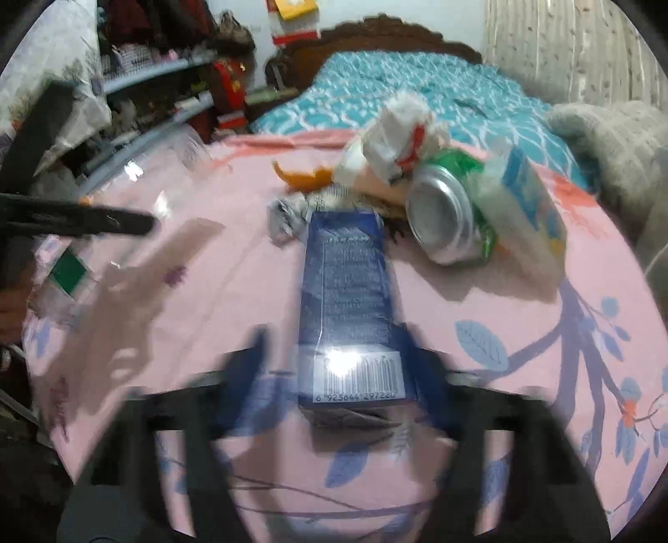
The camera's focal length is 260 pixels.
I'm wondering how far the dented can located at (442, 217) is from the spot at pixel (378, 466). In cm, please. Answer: 14.6 cm
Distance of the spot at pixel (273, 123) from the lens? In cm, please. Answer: 55.1 cm
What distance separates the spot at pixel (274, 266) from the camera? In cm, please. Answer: 19.7 cm
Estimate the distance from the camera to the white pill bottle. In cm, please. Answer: I can't see the white pill bottle here.
